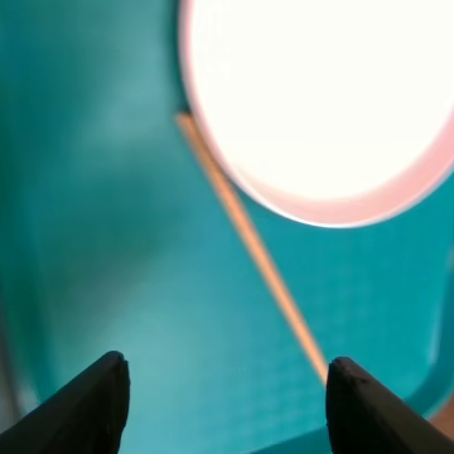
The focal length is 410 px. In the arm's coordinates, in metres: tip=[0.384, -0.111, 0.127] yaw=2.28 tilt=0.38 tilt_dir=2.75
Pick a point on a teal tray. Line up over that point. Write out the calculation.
Teal tray: pixel (122, 270)
Spot straight below the gripper: (143, 225)
Offset right in the image: about -0.012 m
Offset up in the image: about -0.024 m
Image right, in the arm's axes = (cos(yaw), sin(yaw)) = (cos(2.28), sin(2.28)) = (-0.651, 0.759)
Image up, in the arm's axes = (-sin(yaw), cos(yaw)) = (-0.759, -0.651)
Move = offset right * image right + offset up * image up = -0.012 * (-0.651, 0.759) + (-0.024) * (-0.759, -0.651) = (0.026, 0.007) m
New position = tip + move = (0.384, -0.111) + (0.026, 0.007) = (0.410, -0.104) m
Distance to move = sqrt(0.026^2 + 0.007^2) = 0.027 m
Lined up to begin with (within 0.02 m)? 0.027 >= 0.02, so no
